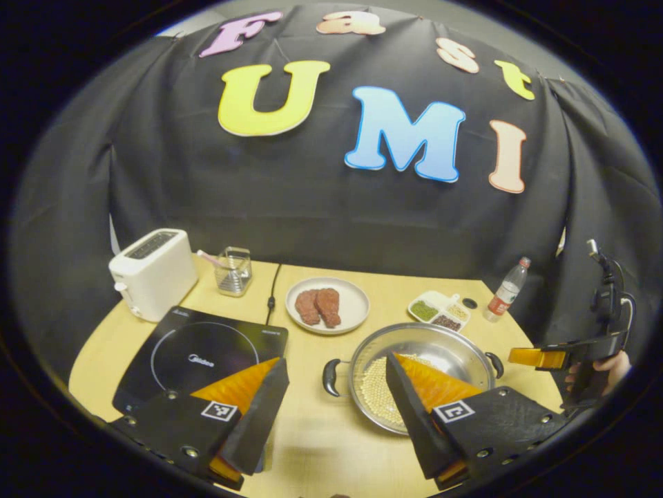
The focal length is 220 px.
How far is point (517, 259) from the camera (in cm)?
77.7
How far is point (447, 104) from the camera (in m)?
0.498
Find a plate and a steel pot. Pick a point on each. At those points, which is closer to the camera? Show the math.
Plate: at (354, 305), depth ≈ 59.1 cm
Steel pot: at (443, 342), depth ≈ 41.9 cm
Depths: 41.9 < 59.1
Closer: steel pot
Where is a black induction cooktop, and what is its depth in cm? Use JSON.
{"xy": [201, 349], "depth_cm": 32.9}
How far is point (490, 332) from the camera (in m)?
0.514
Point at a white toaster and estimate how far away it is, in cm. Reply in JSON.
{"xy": [152, 269], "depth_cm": 37.0}
